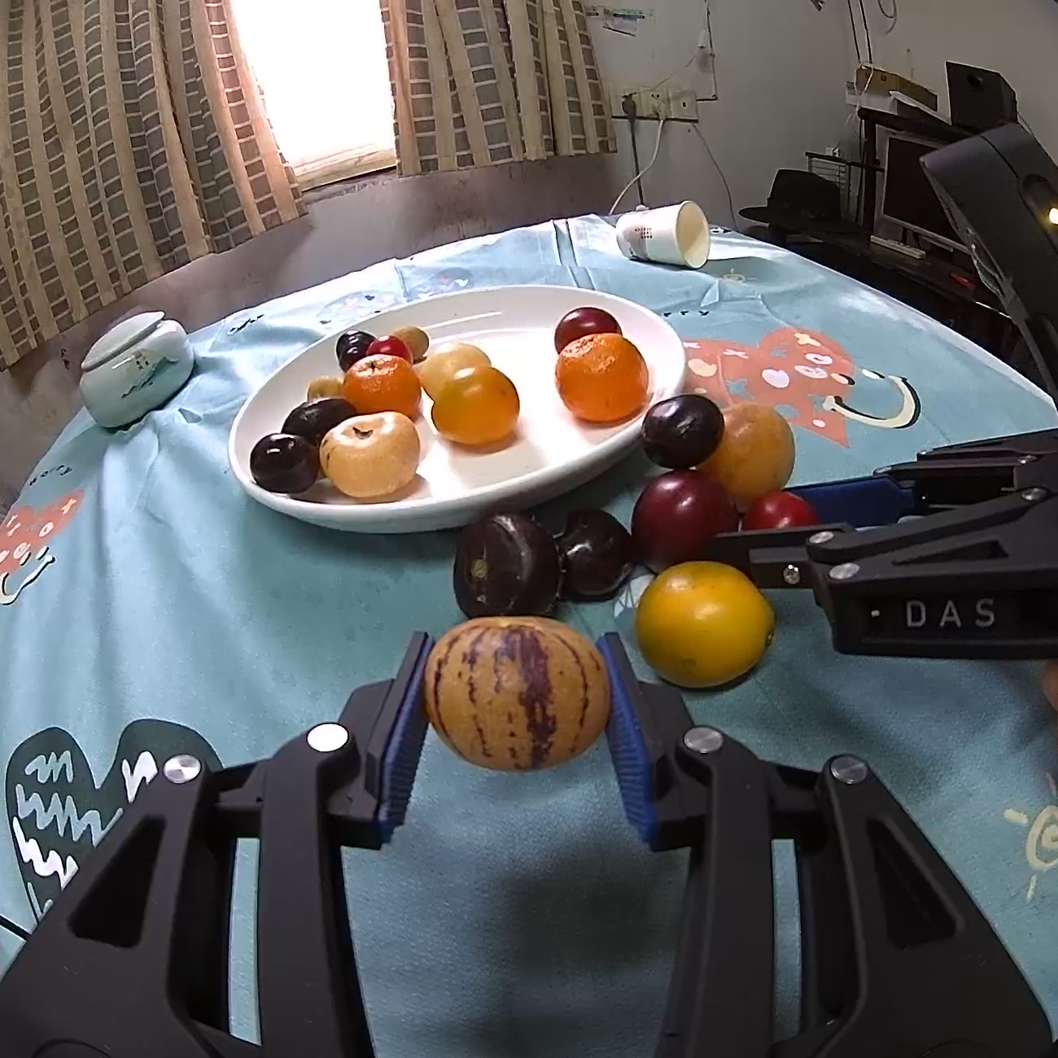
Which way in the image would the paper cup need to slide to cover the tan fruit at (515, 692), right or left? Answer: left
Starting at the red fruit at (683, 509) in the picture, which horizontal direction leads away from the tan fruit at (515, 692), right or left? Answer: right
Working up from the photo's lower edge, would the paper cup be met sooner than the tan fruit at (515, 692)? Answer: no
